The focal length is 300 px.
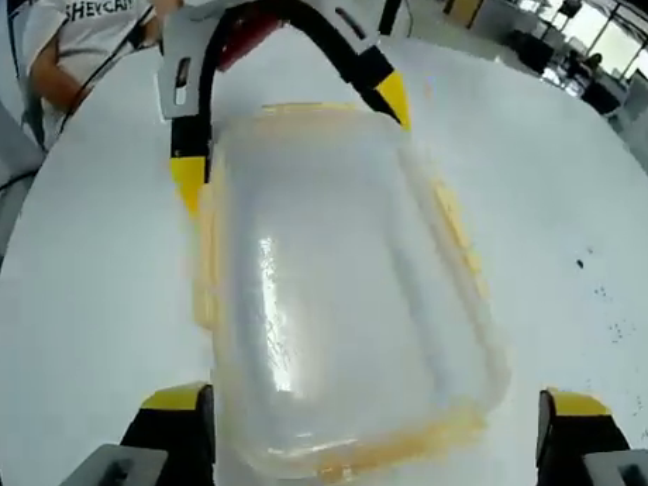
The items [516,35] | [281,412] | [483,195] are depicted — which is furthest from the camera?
[516,35]

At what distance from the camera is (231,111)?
275mm

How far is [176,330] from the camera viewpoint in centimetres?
16.1

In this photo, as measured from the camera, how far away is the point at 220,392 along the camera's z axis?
0.14 meters

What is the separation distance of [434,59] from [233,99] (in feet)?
1.16

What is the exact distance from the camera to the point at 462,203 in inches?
9.25

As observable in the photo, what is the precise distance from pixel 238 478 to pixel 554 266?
291mm

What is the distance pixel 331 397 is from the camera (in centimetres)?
14.3

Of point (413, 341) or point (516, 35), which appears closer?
point (413, 341)

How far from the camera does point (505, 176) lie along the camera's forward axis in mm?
266

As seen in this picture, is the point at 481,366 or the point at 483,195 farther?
the point at 483,195

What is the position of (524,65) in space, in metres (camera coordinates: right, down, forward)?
(2.677, -2.605, 2.957)

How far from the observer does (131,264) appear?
180 mm

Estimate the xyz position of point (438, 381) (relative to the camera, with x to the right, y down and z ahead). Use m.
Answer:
(0.065, 0.081, 0.152)

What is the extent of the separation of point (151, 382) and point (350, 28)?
0.778ft

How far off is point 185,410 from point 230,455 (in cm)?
7.4

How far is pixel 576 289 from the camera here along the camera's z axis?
0.20m

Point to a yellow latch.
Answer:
(372,447)
